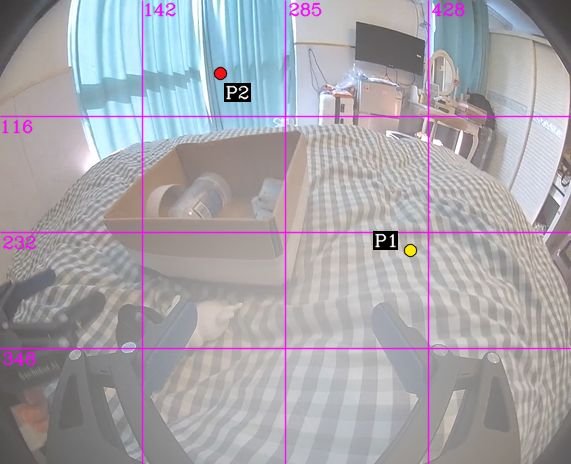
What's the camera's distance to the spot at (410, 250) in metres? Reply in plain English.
About 0.22 meters from the camera.
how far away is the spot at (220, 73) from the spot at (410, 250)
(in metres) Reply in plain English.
Just about 2.38 meters.
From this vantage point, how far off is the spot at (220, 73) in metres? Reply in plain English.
Around 1.69 meters.
